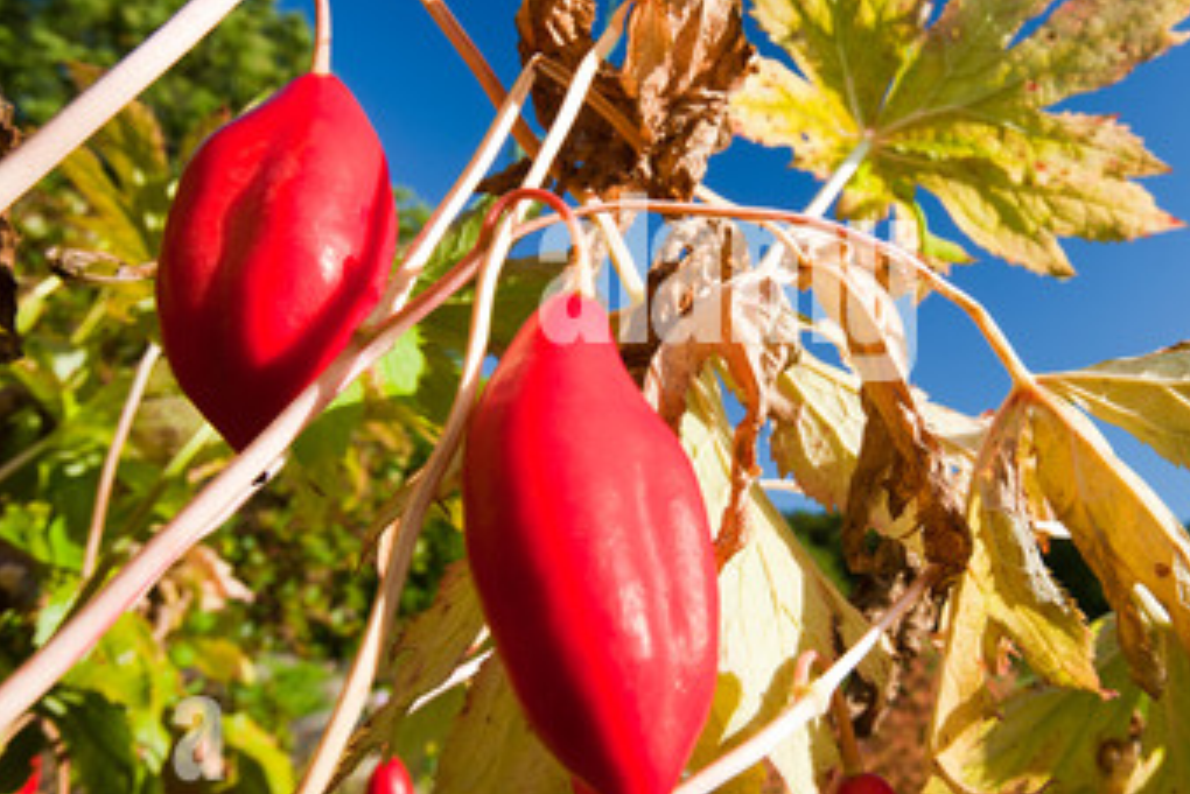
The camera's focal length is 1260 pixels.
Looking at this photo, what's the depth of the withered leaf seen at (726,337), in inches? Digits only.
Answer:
6.5
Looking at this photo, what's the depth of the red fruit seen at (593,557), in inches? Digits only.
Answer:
4.7
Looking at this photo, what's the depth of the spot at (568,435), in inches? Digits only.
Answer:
4.9
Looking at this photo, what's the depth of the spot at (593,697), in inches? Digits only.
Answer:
4.6
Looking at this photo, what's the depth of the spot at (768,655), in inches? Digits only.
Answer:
7.9
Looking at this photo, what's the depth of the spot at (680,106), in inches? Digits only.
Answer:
7.1
